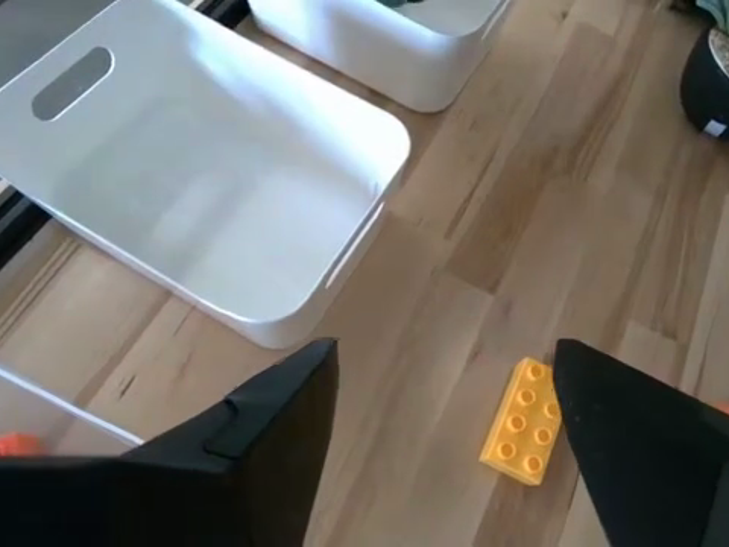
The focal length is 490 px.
[request] Estimate depth: the yellow brick at [524, 421]. Give it in centimetres. No need to be exact. Answer in JSON.
[reply] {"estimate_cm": 26}
[request] Work out how far the point at [102, 324] is from the camera's viewpoint. Give it in centimetres. No need to be exact. Answer in JSON.
[reply] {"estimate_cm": 30}
[request] Which sits in front relative to the camera, the point at [261, 486] or the point at [87, 325]? Answer in JSON.
[reply] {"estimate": "point at [261, 486]"}
[request] Which has the lower depth value, the point at [567, 272] or the point at [489, 60]? Answer in JSON.
[reply] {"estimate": "point at [567, 272]"}
[request] Quick one: depth of the point at [306, 252]? Give it in centimetres. No need to be exact. Answer in JSON.
[reply] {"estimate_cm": 32}
[request] What is the distance between the camera and the point at [389, 122]? Give it in centimetres. No need to be exact. Answer in JSON.
[reply] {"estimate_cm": 27}
